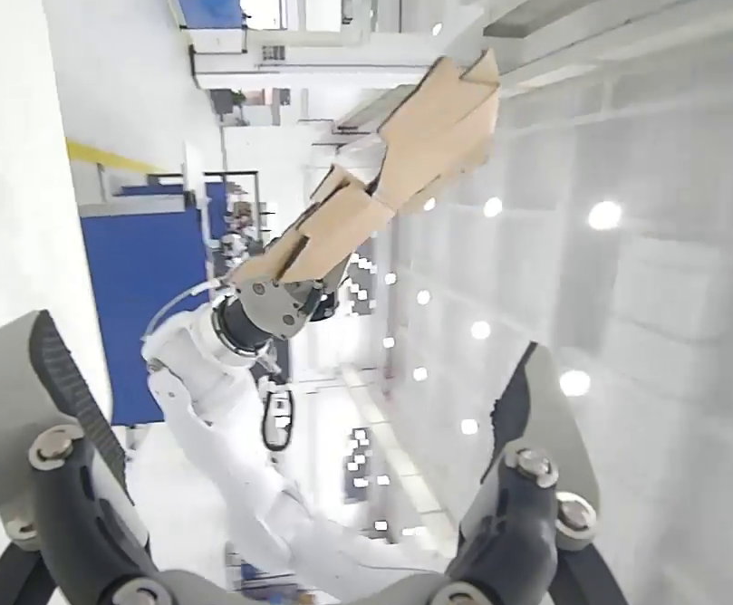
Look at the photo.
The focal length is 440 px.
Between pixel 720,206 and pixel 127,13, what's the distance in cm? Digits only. 536
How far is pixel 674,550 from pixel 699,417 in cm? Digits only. 136
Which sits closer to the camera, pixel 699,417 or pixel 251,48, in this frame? pixel 699,417
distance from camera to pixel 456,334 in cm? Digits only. 705
